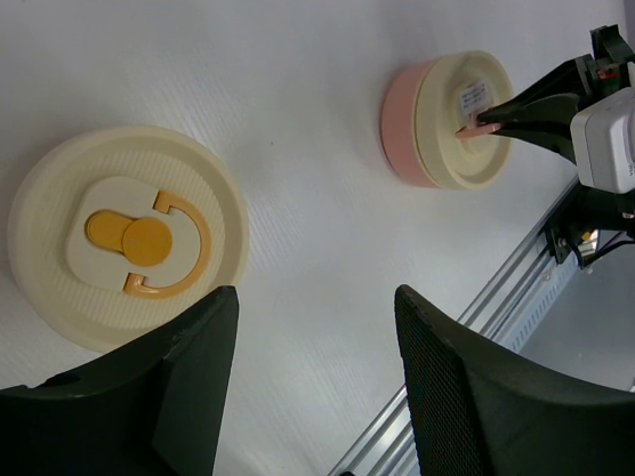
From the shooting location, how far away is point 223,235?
253mm

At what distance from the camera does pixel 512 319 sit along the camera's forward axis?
1.892ft

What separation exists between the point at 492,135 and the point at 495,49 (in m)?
0.161

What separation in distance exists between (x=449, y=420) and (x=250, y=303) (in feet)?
0.846

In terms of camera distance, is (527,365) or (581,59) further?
(581,59)

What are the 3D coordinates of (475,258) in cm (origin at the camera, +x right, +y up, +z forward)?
(18.2, -2.4, 51.6)

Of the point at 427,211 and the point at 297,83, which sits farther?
the point at 427,211

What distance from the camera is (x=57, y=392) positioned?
0.063 m

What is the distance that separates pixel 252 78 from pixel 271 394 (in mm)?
242

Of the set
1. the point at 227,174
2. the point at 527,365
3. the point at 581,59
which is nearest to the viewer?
the point at 527,365

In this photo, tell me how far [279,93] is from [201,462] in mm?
277

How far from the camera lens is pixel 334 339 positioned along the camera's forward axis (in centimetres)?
39.1

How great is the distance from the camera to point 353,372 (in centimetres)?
41.0

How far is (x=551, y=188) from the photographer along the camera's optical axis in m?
0.612

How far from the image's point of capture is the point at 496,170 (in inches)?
15.84

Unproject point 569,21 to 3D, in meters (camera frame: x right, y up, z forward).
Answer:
(0.335, 0.289, 0.595)

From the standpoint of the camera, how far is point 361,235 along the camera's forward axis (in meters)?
0.398

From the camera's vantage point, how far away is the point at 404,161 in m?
0.383

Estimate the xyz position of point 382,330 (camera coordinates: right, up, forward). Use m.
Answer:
(0.061, -0.088, 0.428)

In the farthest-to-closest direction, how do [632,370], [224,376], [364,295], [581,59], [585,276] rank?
[632,370]
[585,276]
[364,295]
[581,59]
[224,376]

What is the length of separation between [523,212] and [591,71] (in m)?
0.326

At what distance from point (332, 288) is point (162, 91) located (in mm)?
204

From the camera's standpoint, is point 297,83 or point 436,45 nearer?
point 297,83
